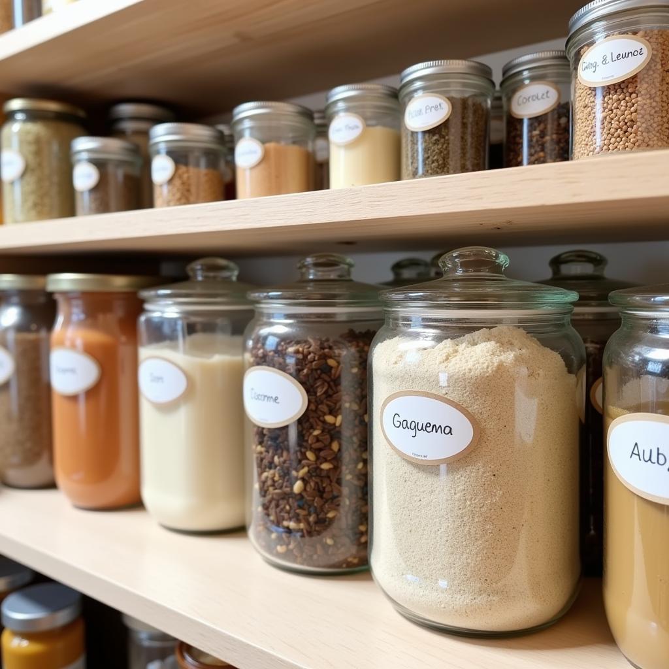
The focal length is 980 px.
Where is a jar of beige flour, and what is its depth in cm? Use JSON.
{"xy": [477, 450], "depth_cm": 55.6}
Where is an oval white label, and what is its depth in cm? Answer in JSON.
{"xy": [427, 427], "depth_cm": 56.2}
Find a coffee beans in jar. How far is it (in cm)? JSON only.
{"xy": [310, 417], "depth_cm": 64.8}
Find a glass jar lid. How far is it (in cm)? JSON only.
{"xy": [479, 286], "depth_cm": 58.1}
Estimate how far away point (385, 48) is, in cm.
75.3
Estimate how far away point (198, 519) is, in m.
0.741
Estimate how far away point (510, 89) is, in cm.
63.0
